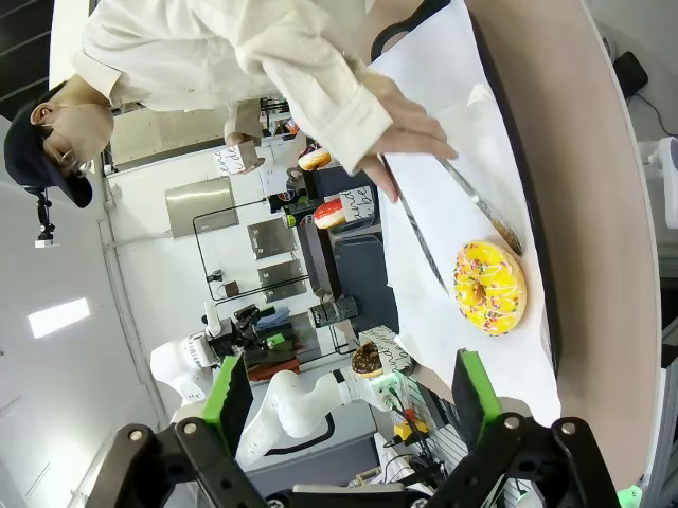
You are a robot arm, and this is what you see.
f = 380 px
Prompt: Find how much deeper the spot at (577, 261) is than the spot at (614, 141) in this image.
Response: Depth-wise, the spot at (577, 261) exceeds the spot at (614, 141) by 2.5 inches.

Prompt: Tell me whether the spot at (195, 292) is closer to the camera than the spot at (254, 319).
Response: nope

Prompt: which one closer to camera, the spot at (81, 230) or the spot at (179, 195)?
Response: Comparing the spot at (81, 230) and the spot at (179, 195), the smaller distance from the camera belongs to the spot at (81, 230).

Prompt: Estimate depth: the spot at (625, 418).
Response: From the viewpoint of this photo, the spot at (625, 418) is 9.3 inches away.

Prompt: Checking: how far is the spot at (614, 141) from the spot at (625, 418)?
Response: The Euclidean distance from the spot at (614, 141) to the spot at (625, 418) measures 8.7 inches.

